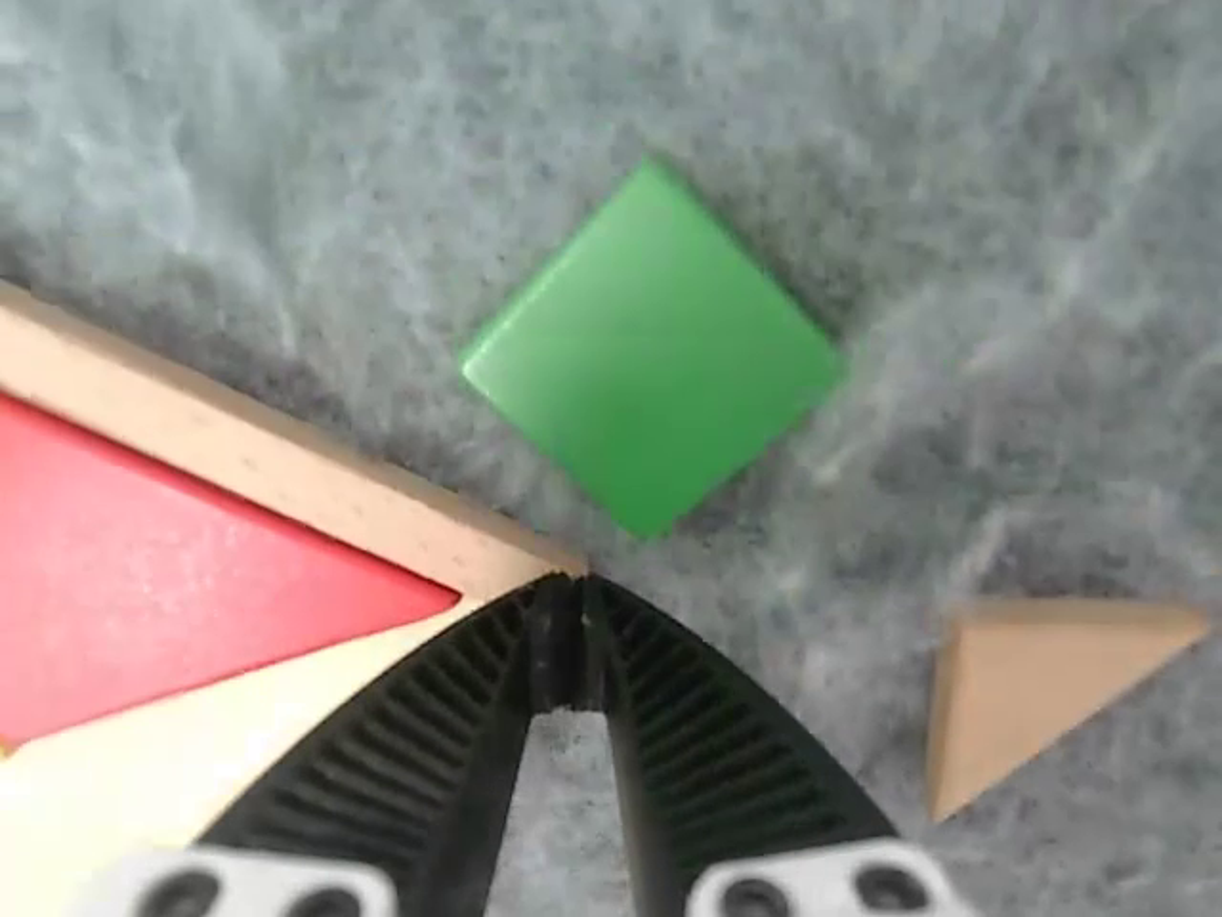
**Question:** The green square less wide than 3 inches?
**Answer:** yes

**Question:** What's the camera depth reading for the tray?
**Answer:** roughly 4.4 inches

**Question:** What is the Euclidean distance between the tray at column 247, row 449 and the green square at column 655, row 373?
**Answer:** roughly 2.1 inches

